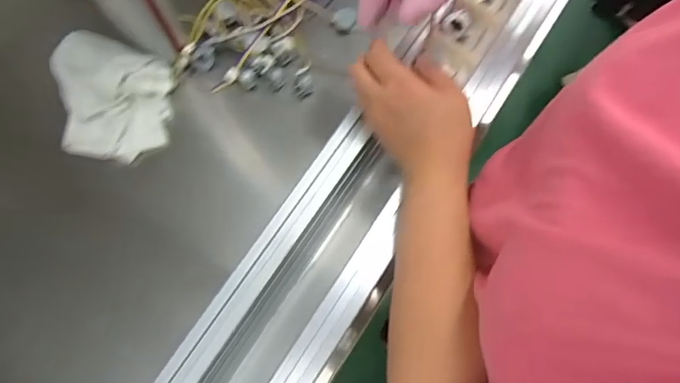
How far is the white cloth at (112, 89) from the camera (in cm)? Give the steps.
Edges: (99, 34), (99, 159)
Real size ≈ 14.7 cm
Size in the image = 159 - 34 = 125 px
Focal length ≈ 450 px
Depth = focal length · real size / size in the image = 450 · 14.7 / 125 = 52.9 cm
